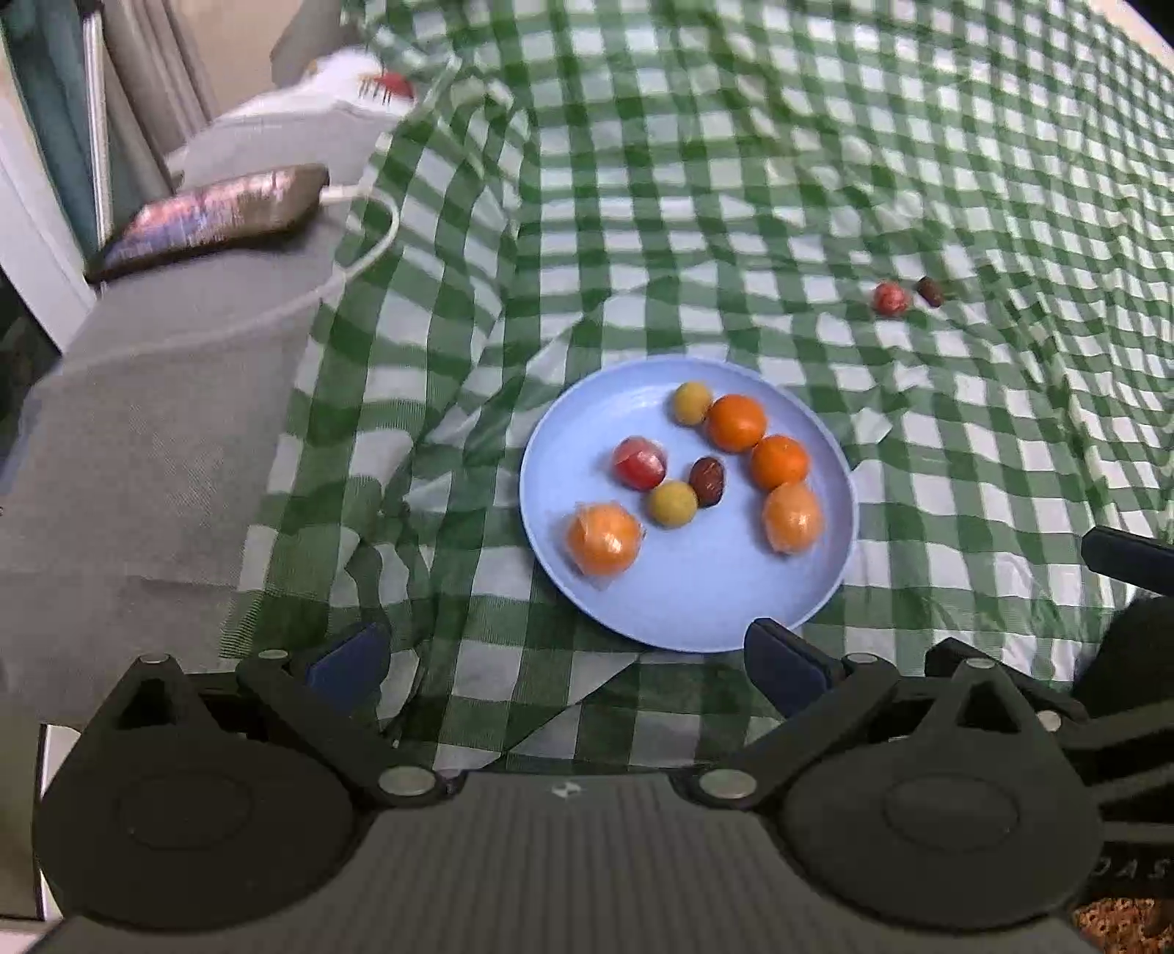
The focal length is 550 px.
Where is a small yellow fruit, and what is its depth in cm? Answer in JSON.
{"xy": [690, 398], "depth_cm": 34.1}
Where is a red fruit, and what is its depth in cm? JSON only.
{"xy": [637, 461], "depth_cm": 31.0}
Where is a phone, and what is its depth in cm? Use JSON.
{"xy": [263, 207], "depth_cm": 23.9}
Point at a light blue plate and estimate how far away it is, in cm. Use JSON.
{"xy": [695, 588], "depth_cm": 29.3}
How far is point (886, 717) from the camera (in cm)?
7.6
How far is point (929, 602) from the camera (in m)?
0.277
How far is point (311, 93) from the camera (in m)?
0.338
